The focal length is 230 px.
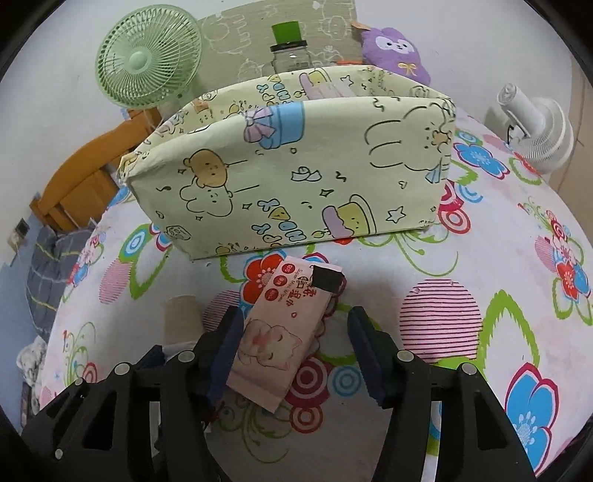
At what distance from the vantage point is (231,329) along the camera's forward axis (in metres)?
0.097

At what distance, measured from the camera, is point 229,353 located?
8.9 centimetres

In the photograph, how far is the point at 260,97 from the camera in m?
0.192

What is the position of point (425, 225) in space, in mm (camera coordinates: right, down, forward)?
(92, -20, 141)

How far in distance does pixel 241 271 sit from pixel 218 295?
2.4 cm

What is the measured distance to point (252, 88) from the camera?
0.184 metres

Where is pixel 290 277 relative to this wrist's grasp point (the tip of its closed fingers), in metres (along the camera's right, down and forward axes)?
(-0.004, -0.022, 0.012)

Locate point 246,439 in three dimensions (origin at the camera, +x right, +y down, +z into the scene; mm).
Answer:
(-26, 99, 90)

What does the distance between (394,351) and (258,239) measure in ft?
0.352

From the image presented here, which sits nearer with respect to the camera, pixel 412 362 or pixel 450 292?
pixel 412 362

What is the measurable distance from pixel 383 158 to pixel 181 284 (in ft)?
0.539

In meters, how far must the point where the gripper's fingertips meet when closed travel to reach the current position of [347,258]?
0.051

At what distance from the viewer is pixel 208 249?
159 mm

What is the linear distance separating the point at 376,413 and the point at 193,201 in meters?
0.150

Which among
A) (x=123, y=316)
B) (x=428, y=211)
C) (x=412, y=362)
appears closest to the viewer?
(x=412, y=362)

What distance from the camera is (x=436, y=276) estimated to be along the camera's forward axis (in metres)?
0.127

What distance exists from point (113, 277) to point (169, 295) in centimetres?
10.1

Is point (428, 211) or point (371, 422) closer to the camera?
point (371, 422)

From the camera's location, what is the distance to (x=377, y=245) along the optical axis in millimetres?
150

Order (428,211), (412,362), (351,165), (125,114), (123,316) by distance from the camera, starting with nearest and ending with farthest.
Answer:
(412,362) < (351,165) < (428,211) < (123,316) < (125,114)

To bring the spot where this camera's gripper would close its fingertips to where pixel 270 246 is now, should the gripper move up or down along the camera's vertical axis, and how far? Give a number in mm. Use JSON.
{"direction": "up", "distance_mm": 42}

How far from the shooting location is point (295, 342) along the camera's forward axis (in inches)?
4.59

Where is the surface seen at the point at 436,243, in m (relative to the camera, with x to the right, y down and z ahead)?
(0.101, -0.008, 0.141)

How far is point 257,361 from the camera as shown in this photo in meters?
0.114

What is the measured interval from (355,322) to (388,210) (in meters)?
0.071

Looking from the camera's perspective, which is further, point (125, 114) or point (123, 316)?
point (125, 114)

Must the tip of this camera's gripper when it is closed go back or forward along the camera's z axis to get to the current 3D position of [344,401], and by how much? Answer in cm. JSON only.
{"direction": "back", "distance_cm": 3.3}
